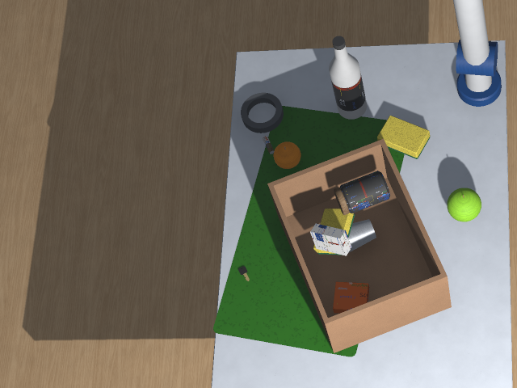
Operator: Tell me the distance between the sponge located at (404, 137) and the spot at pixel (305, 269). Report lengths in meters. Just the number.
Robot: 0.50
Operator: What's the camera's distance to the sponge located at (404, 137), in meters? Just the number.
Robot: 3.93
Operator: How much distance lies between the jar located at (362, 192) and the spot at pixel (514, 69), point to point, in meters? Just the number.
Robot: 1.33
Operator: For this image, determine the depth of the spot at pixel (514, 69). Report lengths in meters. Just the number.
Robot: 4.86
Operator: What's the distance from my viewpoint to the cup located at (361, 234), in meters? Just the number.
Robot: 3.78
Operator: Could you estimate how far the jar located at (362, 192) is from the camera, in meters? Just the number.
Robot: 3.70
